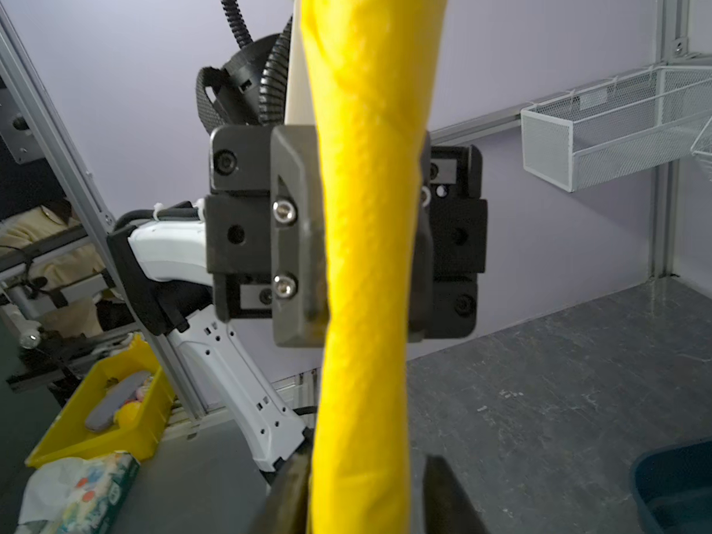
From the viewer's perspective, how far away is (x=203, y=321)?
0.46 metres

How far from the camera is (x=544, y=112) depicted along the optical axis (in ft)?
2.21

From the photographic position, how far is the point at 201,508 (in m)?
0.63

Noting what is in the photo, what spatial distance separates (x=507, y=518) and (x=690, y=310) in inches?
20.25

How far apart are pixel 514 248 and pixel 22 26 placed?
2.916ft

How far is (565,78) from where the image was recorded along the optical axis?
678mm

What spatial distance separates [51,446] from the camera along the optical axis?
756 millimetres

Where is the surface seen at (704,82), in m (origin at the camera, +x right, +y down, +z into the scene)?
(0.549, -0.272, 0.591)

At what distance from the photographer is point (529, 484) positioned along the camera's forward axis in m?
0.52

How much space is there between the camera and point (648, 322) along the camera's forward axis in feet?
2.31

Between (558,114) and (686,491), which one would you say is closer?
(686,491)

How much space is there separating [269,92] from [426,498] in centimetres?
14.4

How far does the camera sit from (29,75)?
22.80 inches

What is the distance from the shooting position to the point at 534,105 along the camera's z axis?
67.2 centimetres

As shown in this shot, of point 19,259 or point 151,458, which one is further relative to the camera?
point 151,458

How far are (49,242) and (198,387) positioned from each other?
37.2 centimetres

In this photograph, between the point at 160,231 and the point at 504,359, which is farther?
the point at 504,359

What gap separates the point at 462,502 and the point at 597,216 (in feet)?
2.82

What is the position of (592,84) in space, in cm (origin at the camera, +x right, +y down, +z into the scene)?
(42.1, -30.4, 67.5)

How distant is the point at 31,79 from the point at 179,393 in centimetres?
55.3

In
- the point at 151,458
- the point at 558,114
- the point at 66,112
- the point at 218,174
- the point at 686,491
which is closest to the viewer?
the point at 218,174

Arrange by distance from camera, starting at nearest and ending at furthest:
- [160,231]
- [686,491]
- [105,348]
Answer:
1. [160,231]
2. [686,491]
3. [105,348]

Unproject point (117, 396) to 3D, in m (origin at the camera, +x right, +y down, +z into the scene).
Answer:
(-0.534, 0.271, 0.893)
